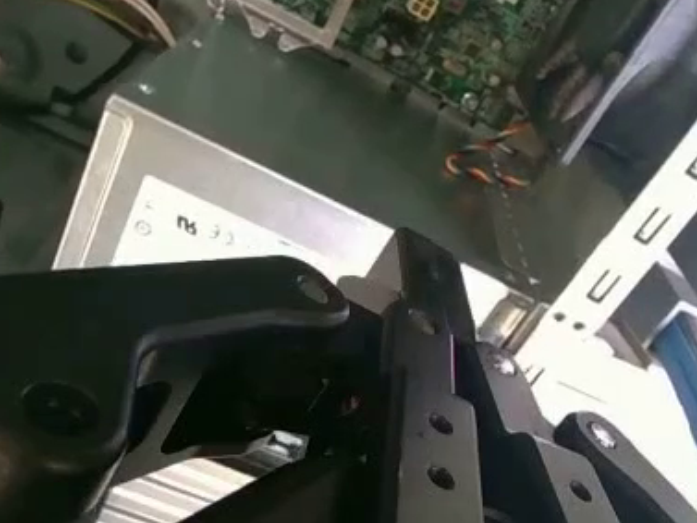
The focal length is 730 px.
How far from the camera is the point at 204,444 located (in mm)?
101

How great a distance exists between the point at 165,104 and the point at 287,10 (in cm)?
12.0

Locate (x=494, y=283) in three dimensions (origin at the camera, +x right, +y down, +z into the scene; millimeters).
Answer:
(46, 7, 225)

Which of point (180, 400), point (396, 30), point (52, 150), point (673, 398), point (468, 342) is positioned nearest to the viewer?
point (180, 400)

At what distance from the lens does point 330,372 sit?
0.366ft

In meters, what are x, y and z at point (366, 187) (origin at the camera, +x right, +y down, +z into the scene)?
(0.006, -0.024, 0.237)

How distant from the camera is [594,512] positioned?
0.276 ft

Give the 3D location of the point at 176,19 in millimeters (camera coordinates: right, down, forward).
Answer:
(-79, -111, 344)

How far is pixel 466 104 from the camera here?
344 millimetres

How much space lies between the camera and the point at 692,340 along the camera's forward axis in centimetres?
34.8

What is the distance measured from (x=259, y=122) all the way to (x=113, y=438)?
0.584 feet

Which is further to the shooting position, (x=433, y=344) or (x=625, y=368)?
(x=625, y=368)

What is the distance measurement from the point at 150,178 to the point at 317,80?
109 mm

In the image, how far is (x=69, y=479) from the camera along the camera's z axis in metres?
0.07

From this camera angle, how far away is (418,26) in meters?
0.33

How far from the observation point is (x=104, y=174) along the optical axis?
21.7cm

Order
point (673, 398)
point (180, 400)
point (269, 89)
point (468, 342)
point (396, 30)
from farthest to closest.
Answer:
point (673, 398) → point (396, 30) → point (269, 89) → point (468, 342) → point (180, 400)

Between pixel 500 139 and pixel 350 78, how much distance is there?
0.07 meters

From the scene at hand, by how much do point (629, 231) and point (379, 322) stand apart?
0.354ft

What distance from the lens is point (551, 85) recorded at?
0.805 feet

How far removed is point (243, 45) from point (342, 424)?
221 millimetres

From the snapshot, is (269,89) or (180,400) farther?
(269,89)

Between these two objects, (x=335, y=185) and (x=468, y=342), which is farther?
(x=335, y=185)
